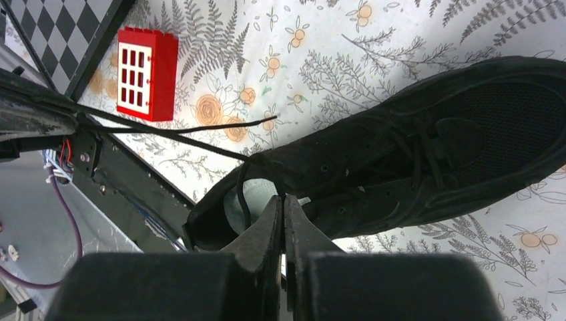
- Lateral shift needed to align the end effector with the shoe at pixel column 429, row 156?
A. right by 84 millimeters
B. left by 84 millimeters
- A. right by 84 millimeters
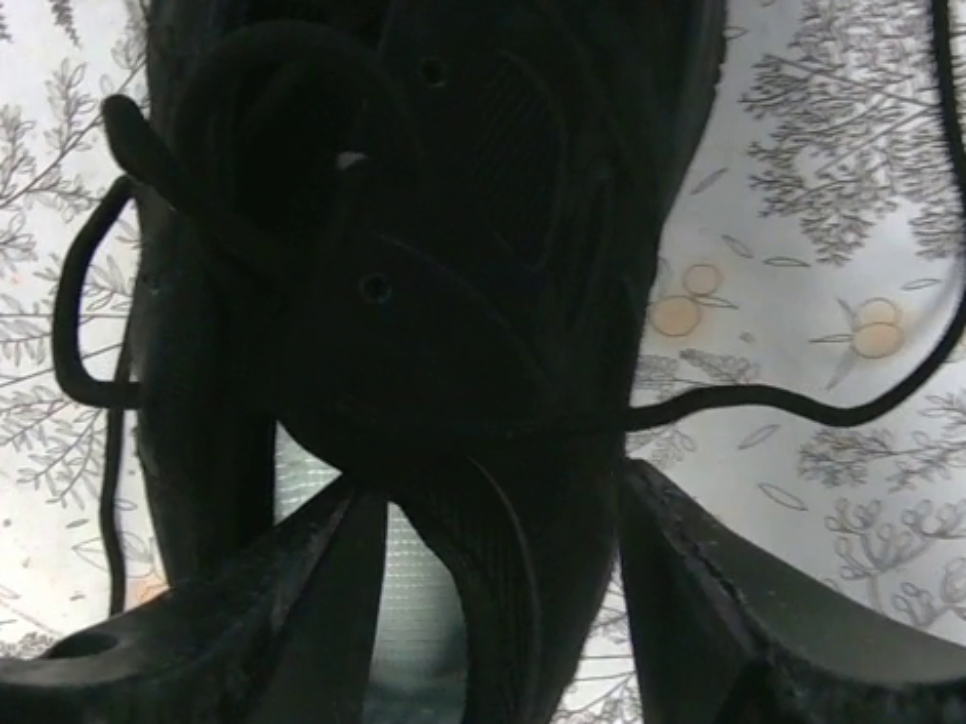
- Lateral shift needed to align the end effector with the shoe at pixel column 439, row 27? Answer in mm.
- left by 8 millimeters
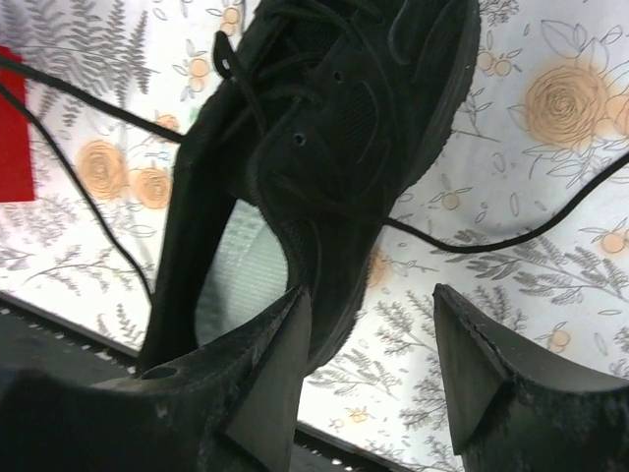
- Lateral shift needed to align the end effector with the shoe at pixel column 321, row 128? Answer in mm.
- left by 18 millimeters
